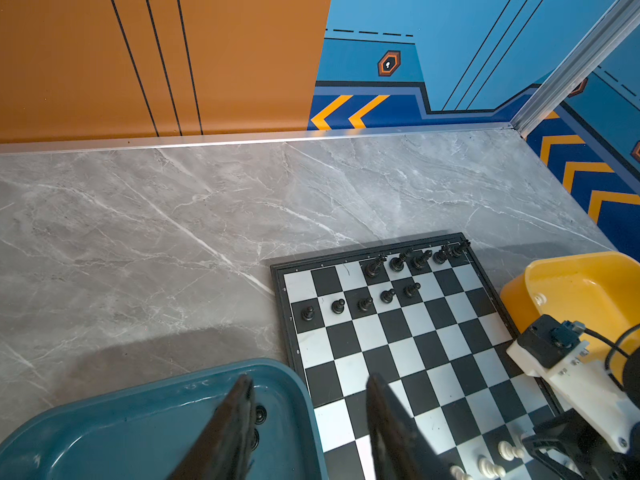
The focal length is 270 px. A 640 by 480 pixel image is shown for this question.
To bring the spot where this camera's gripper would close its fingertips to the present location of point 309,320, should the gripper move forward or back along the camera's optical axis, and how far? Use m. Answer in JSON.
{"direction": "forward", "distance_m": 0.231}

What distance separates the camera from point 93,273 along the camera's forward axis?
317 mm

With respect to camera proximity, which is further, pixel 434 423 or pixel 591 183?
pixel 591 183

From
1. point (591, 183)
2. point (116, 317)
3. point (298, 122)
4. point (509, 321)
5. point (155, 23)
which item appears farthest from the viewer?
point (591, 183)

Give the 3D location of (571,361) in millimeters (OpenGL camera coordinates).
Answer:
(213, -96, -237)

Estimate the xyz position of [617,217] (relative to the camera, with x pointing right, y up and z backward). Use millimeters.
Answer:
(636, 47, -596)

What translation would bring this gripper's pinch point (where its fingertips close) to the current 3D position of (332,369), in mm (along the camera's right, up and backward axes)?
(18, -86, -211)

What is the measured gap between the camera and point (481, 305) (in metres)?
0.389

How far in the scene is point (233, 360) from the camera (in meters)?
0.307

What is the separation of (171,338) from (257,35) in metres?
0.400

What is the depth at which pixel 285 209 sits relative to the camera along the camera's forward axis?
1.382 feet

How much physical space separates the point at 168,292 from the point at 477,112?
0.755m

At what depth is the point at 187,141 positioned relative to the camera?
17.53 inches

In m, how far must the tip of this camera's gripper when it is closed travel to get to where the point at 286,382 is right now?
0.190

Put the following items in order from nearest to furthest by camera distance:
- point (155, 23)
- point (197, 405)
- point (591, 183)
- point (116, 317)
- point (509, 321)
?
point (197, 405) → point (116, 317) → point (155, 23) → point (509, 321) → point (591, 183)

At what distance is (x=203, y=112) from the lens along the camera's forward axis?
1.488 ft

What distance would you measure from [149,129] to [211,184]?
16.0 centimetres

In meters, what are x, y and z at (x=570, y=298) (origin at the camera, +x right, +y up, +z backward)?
(0.405, -0.088, -0.452)

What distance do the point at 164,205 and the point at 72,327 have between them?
172mm

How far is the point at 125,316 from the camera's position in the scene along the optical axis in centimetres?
30.4

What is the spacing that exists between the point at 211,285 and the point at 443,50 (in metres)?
0.554

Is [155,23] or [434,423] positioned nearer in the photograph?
[434,423]

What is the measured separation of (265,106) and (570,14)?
602 mm

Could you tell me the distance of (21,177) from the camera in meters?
0.354

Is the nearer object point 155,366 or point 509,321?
point 155,366

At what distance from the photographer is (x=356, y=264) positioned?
1.236 ft

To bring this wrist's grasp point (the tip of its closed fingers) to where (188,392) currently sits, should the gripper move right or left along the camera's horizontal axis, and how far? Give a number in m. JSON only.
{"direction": "left", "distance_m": 0.124}
